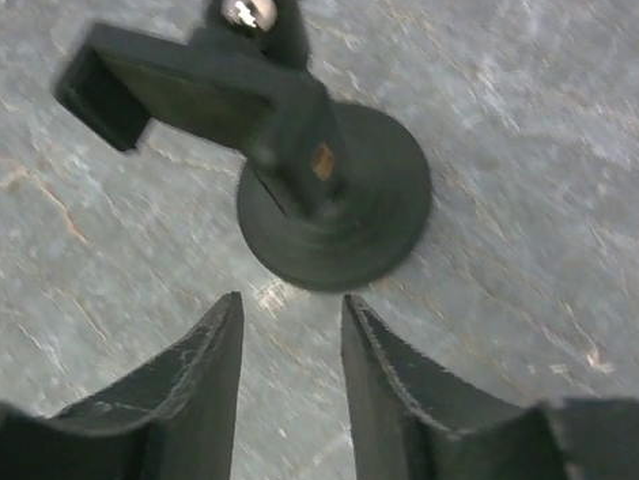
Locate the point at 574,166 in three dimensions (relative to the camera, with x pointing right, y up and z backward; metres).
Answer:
(0.139, 0.040, -0.294)

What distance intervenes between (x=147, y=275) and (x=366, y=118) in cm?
16.1

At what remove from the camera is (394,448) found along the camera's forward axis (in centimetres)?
7.1

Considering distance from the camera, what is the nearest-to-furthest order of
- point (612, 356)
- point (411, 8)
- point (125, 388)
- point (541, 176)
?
point (125, 388), point (612, 356), point (541, 176), point (411, 8)

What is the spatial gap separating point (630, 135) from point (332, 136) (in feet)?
0.779

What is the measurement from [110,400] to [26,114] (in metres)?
0.353

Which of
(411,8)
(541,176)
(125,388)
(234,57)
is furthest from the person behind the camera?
(411,8)

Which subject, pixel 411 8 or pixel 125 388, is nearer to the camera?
pixel 125 388

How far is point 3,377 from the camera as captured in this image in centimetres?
32.2

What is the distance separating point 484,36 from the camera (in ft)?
1.048

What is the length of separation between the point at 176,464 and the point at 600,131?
30.0 centimetres

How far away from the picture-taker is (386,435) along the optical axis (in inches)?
3.05

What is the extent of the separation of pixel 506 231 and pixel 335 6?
180 millimetres

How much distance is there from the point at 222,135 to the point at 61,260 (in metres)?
0.238

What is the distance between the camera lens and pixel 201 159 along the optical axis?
1.091 feet

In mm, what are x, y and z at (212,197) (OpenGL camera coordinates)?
(-66, 26, -326)

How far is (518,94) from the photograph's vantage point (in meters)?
0.308

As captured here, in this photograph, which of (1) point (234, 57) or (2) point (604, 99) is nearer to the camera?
(1) point (234, 57)

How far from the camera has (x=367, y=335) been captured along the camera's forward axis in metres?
0.112

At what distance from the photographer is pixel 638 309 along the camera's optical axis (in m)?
0.273

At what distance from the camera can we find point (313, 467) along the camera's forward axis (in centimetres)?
28.1

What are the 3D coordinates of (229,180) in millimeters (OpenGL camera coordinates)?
(-56, 37, -326)

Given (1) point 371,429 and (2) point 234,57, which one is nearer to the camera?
(1) point 371,429
